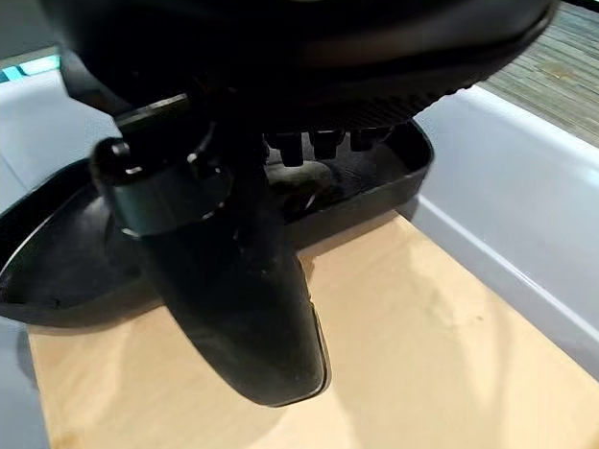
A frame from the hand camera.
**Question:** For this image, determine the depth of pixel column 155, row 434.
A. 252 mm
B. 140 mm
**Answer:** B

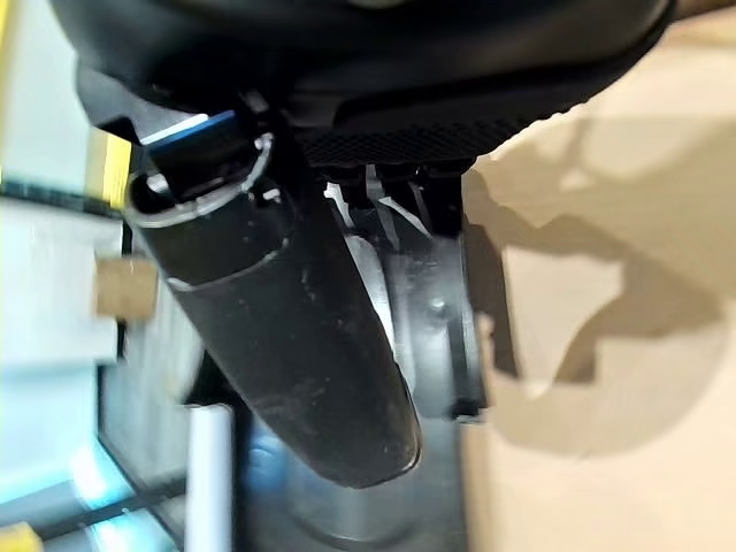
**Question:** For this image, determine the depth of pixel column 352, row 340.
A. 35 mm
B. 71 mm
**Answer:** B

